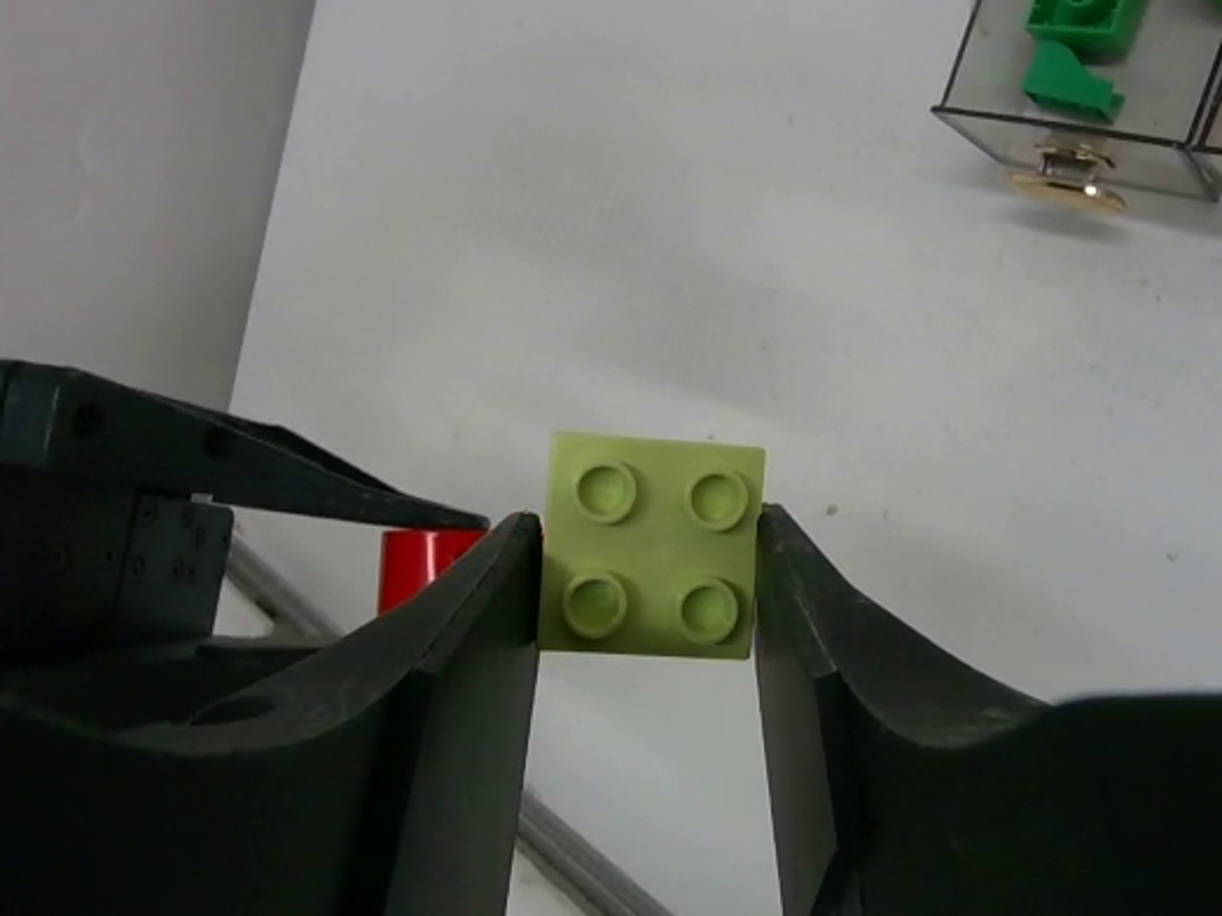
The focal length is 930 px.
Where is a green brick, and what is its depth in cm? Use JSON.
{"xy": [648, 524], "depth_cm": 13.9}
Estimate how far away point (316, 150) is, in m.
0.666
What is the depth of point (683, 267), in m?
0.445
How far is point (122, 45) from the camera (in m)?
0.671
